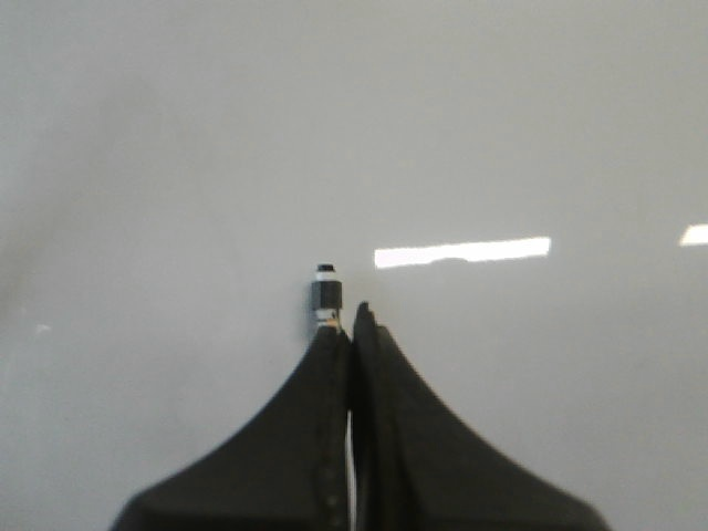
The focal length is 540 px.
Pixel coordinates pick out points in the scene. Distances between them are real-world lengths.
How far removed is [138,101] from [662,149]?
43.3cm

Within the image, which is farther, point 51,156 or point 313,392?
point 51,156

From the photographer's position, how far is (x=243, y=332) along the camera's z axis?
43.0cm

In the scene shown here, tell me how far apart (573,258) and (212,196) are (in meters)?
0.296

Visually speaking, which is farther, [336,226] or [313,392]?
[336,226]

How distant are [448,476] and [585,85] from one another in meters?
0.460

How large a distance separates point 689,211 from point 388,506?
1.527 feet

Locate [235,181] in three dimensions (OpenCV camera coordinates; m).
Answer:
(-0.098, -0.048, 0.443)

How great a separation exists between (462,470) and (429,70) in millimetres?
429

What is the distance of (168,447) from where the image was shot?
1.380 feet

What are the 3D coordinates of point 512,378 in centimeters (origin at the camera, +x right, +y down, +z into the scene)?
(12.5, 10.9, 43.0)

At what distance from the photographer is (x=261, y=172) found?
445mm

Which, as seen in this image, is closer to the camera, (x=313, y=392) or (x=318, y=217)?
(x=313, y=392)

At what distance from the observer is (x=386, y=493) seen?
0.230 ft

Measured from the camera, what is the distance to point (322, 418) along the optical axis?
8.2 centimetres

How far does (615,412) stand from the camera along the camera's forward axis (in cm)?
42.8

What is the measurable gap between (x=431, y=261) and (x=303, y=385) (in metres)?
0.351

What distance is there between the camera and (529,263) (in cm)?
43.9

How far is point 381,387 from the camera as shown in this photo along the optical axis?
0.093 m

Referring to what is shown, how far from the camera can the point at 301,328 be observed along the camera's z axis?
43.1cm

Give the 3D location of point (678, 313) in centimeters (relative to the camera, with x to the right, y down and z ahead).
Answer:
(25.8, 5.8, 43.5)
